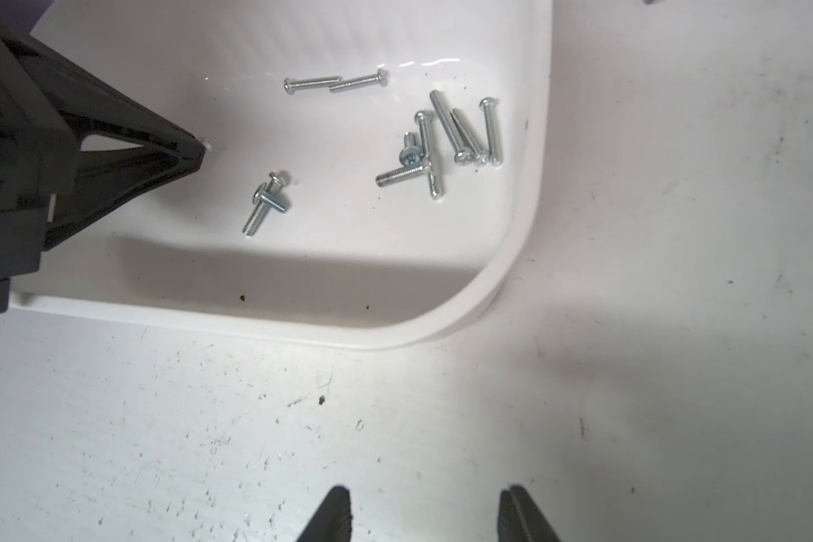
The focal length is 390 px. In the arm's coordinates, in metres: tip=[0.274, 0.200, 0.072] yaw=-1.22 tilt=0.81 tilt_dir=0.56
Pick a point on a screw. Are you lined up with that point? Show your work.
Screw: pixel (487, 103)
Going straight down, the gripper lands at: (458, 474)
Gap right in the picture ≈ 0.019 m
Gap up in the picture ≈ 0.157 m
Picture right, in the arm's axes = (cos(yaw), sin(yaw)) = (cos(-1.22), sin(-1.22)) = (0.344, -0.939)
Picture up, in the arm's axes = (-sin(yaw), cos(yaw)) = (0.939, 0.344)
Move = gap right × picture right + gap up × picture up = 0.019 × (0.344, -0.939) + 0.157 × (0.939, 0.344) = (0.154, 0.036) m
Target = tip + move = (0.274, 0.200) + (0.154, 0.036) = (0.428, 0.236) m
Length of the move = √(0.154² + 0.036²) = 0.158 m
Lined up (within 0.02 m)? 0.158 ≥ 0.02, so no
